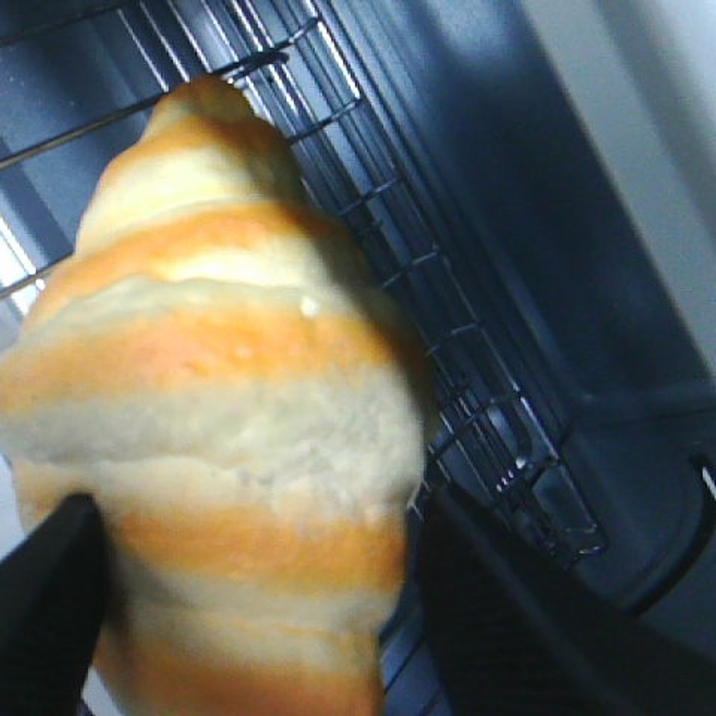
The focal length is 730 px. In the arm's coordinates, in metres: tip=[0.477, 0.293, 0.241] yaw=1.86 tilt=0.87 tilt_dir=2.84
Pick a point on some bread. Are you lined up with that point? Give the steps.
Bread: pixel (211, 373)
Spot straight below the gripper: (272, 541)
Gap right in the image ≈ -0.019 m
Gap up in the image ≈ 0.021 m
Image right, in the arm's axes = (cos(yaw), sin(yaw)) = (cos(1.86), sin(1.86)) = (-0.285, 0.958)
Image up, in the arm's axes = (-sin(yaw), cos(yaw)) = (-0.958, -0.285)
Move = gap right × image right + gap up × image up = -0.019 × (-0.285, 0.958) + 0.021 × (-0.958, -0.285) = (-0.015, -0.024) m
Target = tip + move = (0.477, 0.293) + (-0.015, -0.024) = (0.462, 0.269) m
Distance to move = √((-0.015)² + (-0.024)²) = 0.028 m
Lined up (within 0.02 m)? 0.028 ≥ 0.02, so no
